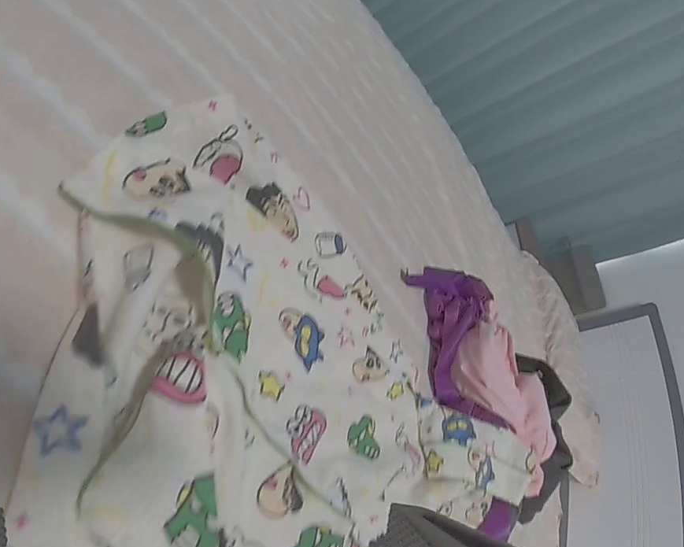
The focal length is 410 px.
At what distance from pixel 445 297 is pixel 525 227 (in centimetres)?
146.9

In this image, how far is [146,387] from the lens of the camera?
0.188m

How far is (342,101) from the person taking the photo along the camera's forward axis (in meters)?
0.581

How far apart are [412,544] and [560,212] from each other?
1991 millimetres

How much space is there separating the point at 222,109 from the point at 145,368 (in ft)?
0.684

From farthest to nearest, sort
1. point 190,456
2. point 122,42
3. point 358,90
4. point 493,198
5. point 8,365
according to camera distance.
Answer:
1. point 493,198
2. point 358,90
3. point 122,42
4. point 190,456
5. point 8,365

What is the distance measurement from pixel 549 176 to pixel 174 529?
1.859 meters

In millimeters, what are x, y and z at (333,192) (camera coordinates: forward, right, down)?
(456, -8, -88)

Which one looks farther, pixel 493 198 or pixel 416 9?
pixel 493 198

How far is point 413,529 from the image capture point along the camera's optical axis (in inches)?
3.42

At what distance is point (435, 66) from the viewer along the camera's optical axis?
1414mm

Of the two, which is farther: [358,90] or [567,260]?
[567,260]

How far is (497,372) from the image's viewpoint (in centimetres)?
51.9

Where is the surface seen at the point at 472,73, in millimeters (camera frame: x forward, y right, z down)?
(1419, 488, -688)

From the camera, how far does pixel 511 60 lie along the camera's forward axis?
4.473 feet

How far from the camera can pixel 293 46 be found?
52.4 cm

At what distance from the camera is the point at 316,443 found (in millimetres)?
305

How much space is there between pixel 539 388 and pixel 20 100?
64.9cm

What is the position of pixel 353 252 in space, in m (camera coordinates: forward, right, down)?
(0.450, 0.012, -0.023)

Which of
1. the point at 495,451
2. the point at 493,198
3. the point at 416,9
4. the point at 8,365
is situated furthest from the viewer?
the point at 493,198

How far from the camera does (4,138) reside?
6.79 inches

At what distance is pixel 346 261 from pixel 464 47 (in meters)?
1.271

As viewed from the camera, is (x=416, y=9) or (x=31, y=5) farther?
(x=416, y=9)
